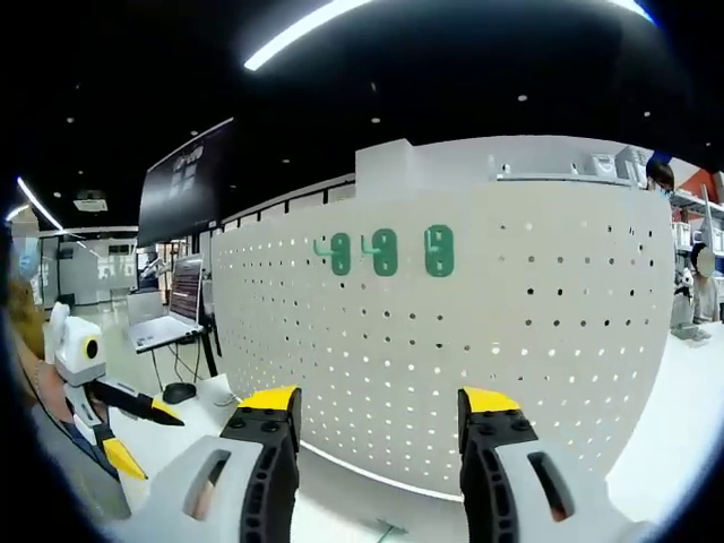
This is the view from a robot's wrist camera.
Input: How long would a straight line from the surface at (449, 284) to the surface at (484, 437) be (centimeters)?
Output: 14.3 centimeters
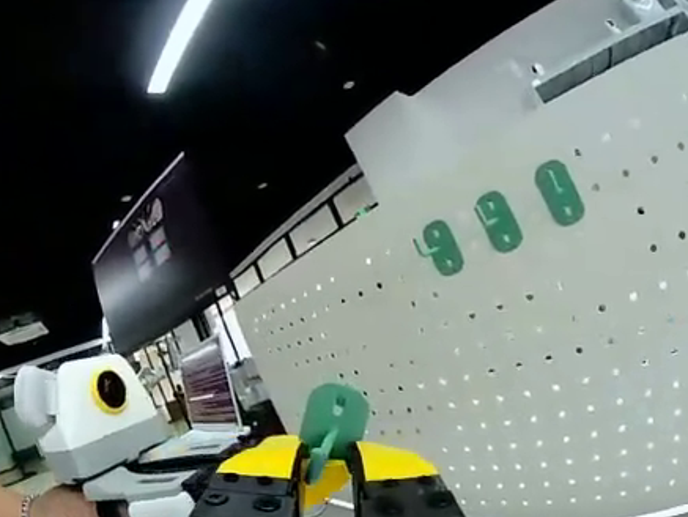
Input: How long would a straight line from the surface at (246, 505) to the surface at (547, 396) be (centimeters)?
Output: 24.8 centimeters
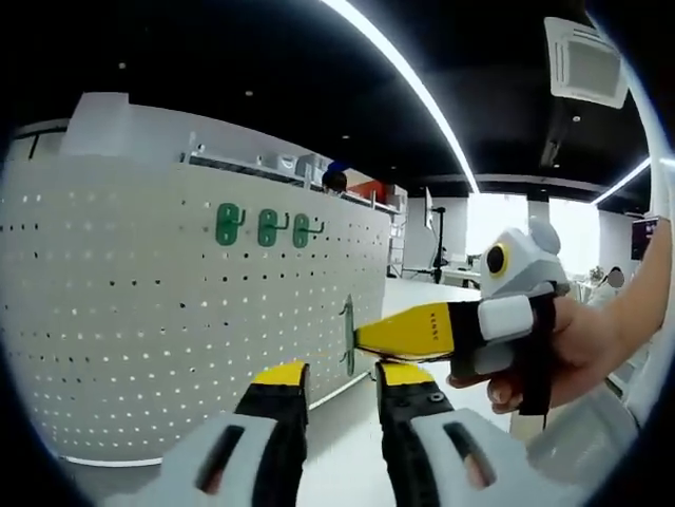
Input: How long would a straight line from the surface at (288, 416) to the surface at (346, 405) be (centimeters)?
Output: 37.6 centimeters
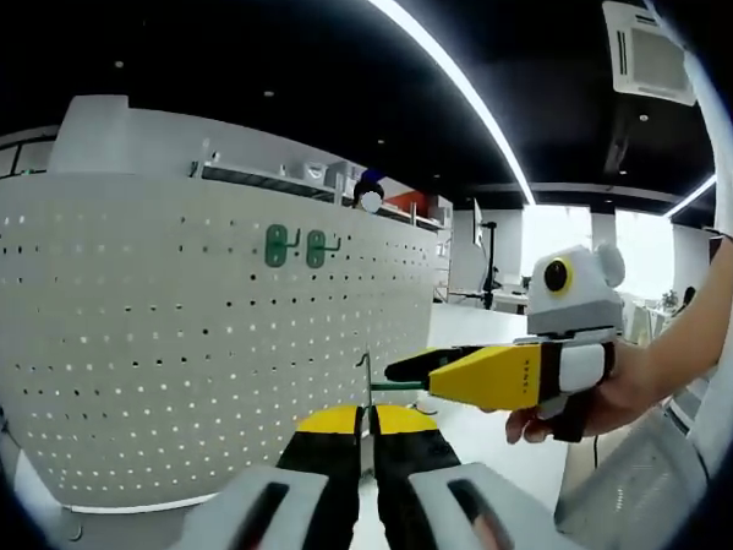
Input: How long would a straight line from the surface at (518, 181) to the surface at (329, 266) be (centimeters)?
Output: 462.1 centimeters
